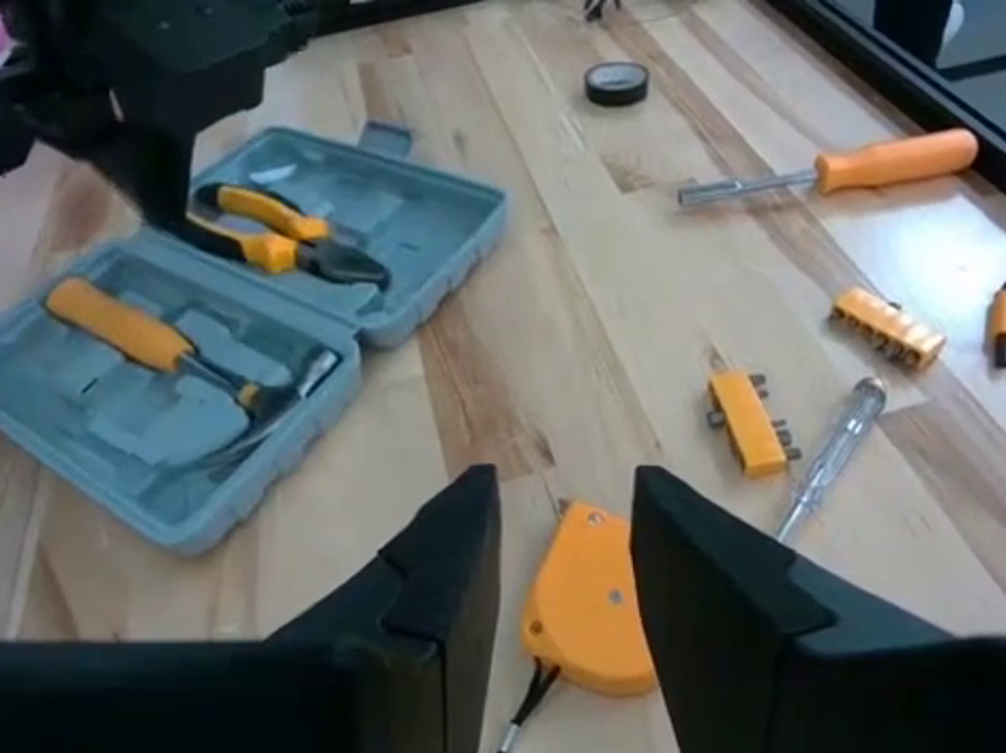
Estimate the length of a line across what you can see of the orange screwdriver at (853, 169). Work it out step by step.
Real span ≈ 16.7 cm
Edge pixels: (681, 202), (976, 147)
Span in the image = √((976 − 681)² + (202 − 147)²) = 300 px
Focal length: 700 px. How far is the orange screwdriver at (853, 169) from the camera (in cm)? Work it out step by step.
Depth = focal length × real span ÷ span in the image = 700 × 16.7 ÷ 300 = 39.0 cm
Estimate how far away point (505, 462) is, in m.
0.309
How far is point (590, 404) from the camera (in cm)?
32.5
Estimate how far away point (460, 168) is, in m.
0.459
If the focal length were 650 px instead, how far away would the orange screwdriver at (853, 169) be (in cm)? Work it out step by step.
Depth = focal length × real span ÷ span in the image = 650 × 16.7 ÷ 300 = 36.2 cm
